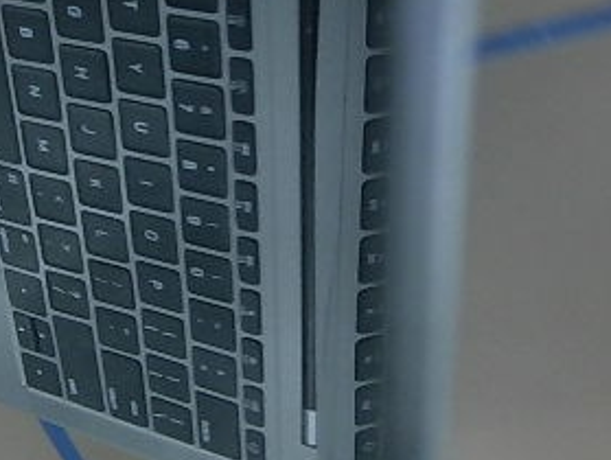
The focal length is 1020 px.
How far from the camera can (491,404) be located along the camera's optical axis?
0.50m

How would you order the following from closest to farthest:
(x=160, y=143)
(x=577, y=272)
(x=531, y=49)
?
(x=160, y=143) → (x=531, y=49) → (x=577, y=272)

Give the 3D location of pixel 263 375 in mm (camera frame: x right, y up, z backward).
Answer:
(-13, -46, -327)

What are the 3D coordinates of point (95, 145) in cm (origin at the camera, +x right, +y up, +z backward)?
(-6.3, 2.5, -30.0)

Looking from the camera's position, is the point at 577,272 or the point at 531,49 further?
the point at 577,272

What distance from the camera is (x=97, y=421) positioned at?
0.38 meters

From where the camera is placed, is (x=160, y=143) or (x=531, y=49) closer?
(x=160, y=143)

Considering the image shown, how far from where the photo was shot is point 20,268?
35.1 cm

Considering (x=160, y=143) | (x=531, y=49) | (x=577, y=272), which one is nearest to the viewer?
(x=160, y=143)

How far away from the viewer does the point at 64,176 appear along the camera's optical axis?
1.029ft

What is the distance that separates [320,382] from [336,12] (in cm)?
12.7

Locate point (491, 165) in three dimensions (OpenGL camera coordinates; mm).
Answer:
(76, 26, -416)

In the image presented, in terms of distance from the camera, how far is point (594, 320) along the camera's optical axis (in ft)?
1.53

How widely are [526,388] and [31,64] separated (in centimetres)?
30.0

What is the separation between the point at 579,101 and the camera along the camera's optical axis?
0.40 metres

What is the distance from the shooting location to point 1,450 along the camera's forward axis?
20.46 inches

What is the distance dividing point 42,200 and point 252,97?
0.10 meters

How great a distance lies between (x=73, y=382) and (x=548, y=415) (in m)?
0.24

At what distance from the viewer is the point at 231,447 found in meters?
0.35

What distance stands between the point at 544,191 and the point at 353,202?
16.4 cm

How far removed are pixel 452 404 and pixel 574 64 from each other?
0.622 feet

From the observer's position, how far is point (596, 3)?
14.58 inches

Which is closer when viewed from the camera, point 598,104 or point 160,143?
point 160,143
